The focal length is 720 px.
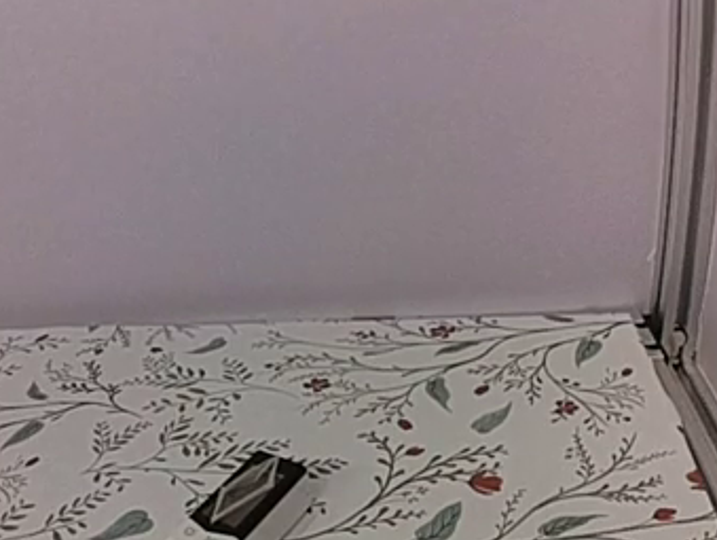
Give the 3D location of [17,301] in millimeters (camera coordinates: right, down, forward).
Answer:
(-271, 22, 531)

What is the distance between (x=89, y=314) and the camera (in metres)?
0.53

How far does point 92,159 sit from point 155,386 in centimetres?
16.9

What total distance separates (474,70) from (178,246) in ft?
0.77

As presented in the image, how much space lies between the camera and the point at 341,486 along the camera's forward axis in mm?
334

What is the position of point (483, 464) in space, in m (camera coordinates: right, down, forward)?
(0.060, 0.094, 0.338)

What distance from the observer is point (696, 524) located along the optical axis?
28.1cm

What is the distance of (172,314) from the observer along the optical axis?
0.52 metres

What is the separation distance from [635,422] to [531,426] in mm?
56

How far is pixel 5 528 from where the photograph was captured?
0.32m

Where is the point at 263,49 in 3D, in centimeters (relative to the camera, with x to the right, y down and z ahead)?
(-6.1, -13.9, 44.2)

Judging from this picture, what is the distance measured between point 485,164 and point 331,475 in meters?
0.23

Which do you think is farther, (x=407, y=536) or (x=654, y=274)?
(x=654, y=274)

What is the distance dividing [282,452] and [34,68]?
312 millimetres

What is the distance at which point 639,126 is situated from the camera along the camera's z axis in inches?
17.42

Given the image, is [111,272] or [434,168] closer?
[434,168]

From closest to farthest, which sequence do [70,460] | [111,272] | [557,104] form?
1. [70,460]
2. [557,104]
3. [111,272]

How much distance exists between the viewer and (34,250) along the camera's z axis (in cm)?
51.1

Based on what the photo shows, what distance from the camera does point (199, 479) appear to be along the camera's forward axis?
344 millimetres

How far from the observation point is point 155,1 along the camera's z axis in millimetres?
433

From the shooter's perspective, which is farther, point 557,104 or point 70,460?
point 557,104

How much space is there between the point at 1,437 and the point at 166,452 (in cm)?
11.3

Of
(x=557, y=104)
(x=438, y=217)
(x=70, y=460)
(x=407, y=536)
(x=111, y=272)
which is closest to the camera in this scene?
(x=407, y=536)
